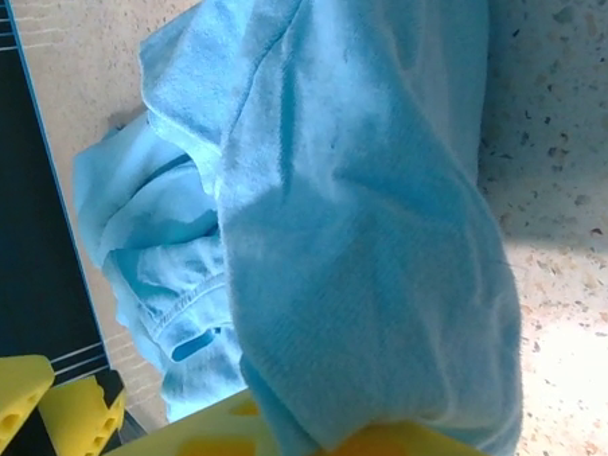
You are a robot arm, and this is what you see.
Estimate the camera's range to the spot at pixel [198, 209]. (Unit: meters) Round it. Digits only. 0.27
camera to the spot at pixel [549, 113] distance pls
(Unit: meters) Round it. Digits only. 0.13
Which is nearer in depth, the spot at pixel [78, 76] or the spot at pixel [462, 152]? spot at pixel [462, 152]
